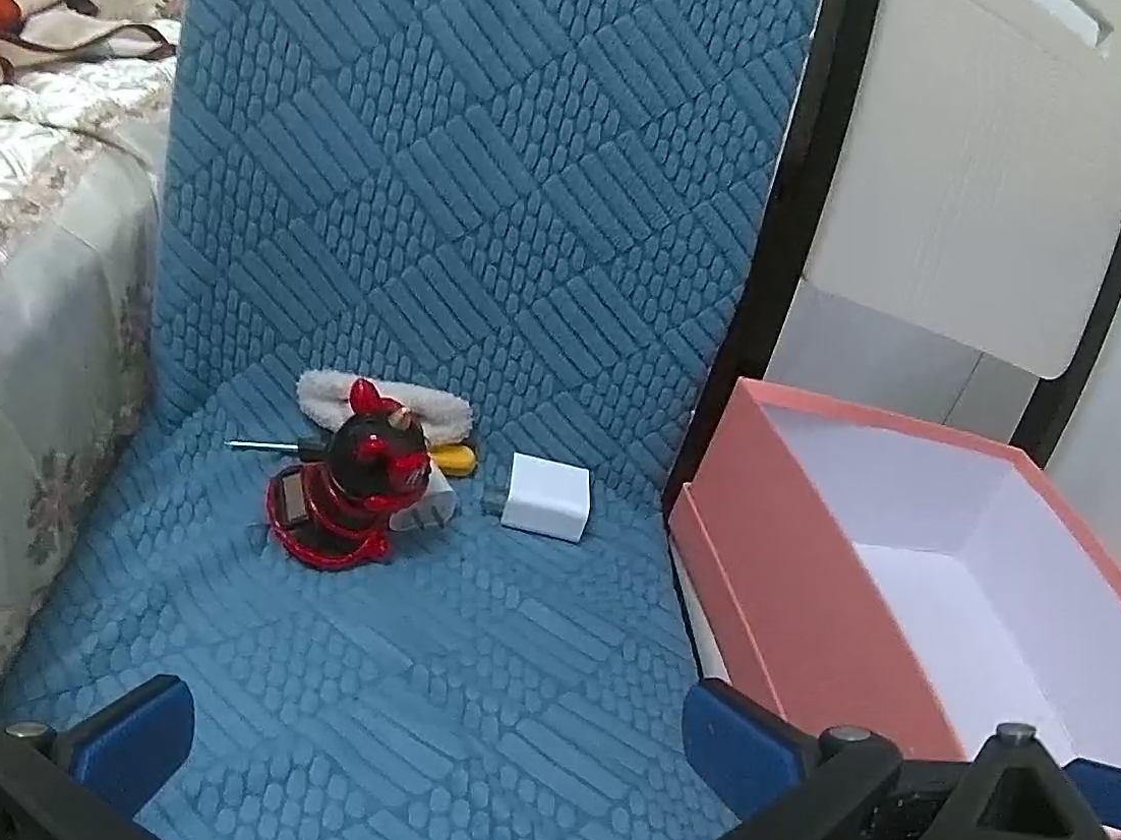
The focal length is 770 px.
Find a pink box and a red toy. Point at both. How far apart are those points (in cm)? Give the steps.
Pink box: at (885, 614), depth ≈ 29.7 cm
Red toy: at (331, 508), depth ≈ 41.3 cm
Gap across the image ≈ 26.0 cm
Depth gap = 41.3 - 29.7 = 11.6 cm
Total distance = √(gap across the image² + depth gap²) = √(26.0² + 11.6²) = 28.5 cm
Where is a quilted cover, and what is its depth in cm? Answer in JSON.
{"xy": [478, 132], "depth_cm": 38.8}
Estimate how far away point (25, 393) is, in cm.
32.2
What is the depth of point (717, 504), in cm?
46.3
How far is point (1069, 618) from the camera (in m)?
0.435
